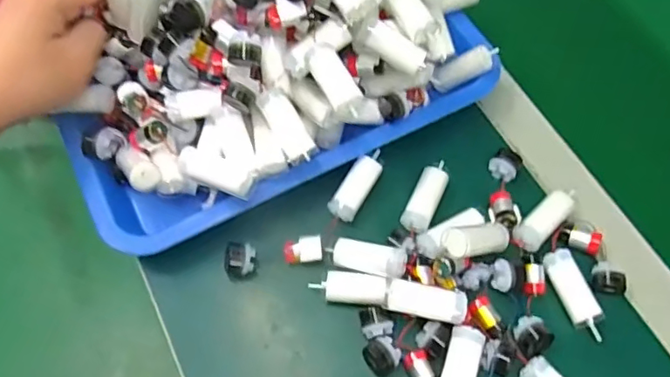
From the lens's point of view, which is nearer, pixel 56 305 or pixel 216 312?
pixel 216 312

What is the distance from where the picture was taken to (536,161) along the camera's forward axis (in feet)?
1.44

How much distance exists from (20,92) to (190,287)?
0.565 feet

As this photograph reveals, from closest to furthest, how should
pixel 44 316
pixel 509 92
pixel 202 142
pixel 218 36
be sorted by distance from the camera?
pixel 218 36
pixel 202 142
pixel 509 92
pixel 44 316

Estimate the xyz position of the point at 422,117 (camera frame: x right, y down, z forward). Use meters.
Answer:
(0.066, -0.053, 0.414)

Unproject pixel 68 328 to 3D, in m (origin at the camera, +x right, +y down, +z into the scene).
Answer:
(-0.521, 0.274, 1.083)

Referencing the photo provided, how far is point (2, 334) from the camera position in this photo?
103.2 cm

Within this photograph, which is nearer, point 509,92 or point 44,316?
point 509,92

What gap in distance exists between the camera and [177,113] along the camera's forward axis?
1.269 ft

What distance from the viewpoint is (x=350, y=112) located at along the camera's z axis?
0.35m

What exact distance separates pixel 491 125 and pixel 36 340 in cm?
98.7

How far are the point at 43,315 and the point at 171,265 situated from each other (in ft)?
2.71

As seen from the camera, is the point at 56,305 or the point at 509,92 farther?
the point at 56,305

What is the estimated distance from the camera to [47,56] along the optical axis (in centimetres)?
36.8

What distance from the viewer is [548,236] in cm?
39.5

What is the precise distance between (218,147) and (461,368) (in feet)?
0.71

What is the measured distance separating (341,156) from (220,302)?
5.34 inches

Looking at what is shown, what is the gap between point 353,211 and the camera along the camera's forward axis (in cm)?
40.3

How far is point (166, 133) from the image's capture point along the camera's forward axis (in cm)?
39.6

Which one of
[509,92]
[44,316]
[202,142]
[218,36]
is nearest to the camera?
[218,36]

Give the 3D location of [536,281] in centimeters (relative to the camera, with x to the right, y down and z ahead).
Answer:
(13.9, 6.4, 38.0)

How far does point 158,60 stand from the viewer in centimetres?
38.6

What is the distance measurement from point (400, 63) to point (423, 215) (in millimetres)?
110
